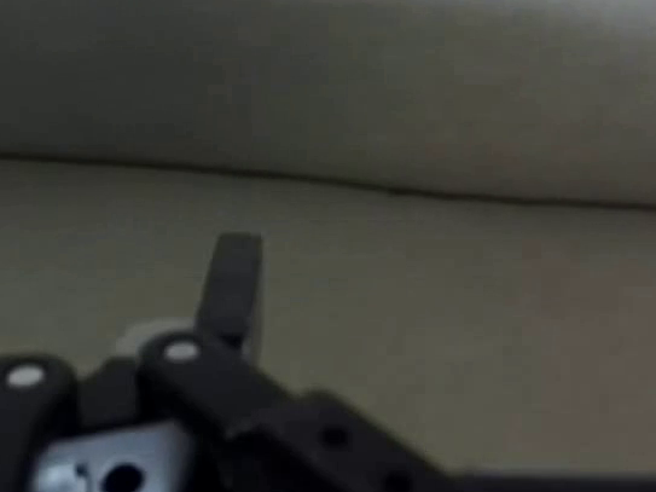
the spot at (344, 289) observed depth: 47.7 centimetres
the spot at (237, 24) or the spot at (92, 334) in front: The spot at (92, 334)
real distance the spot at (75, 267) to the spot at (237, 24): 15.9 centimetres
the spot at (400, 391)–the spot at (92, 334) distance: 14.9 centimetres
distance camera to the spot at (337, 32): 49.4 centimetres
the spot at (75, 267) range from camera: 45.9 centimetres
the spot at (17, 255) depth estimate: 45.9 centimetres
